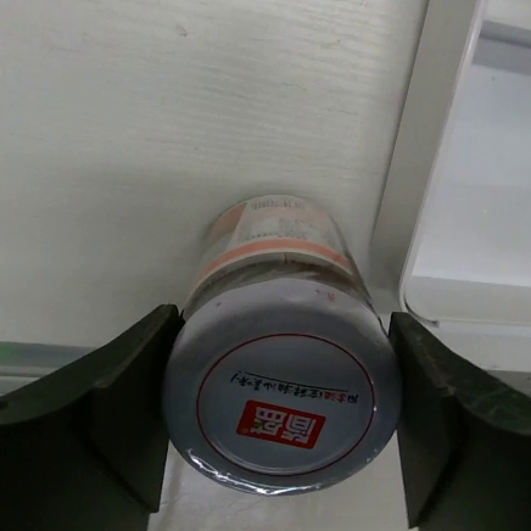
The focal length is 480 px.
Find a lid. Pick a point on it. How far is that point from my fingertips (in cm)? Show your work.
Where the fingertips would meet: at (289, 321), depth ≈ 14.9 cm
Lid: at (281, 381), depth ≈ 11.6 cm
Ahead = object depth − fingertip depth = 11.6 − 14.9 = -3.3 cm
Right of the fingertips ≈ -0.1 cm
Down from the fingertips ≈ 1.1 cm
Straight-line distance = √(ahead² + right² + down²) = √((-3.3)² + (-0.1)² + 1.1²) = 3.5 cm
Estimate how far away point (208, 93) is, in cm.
17.5
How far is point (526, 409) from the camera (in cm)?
7.4
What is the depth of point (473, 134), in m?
0.190
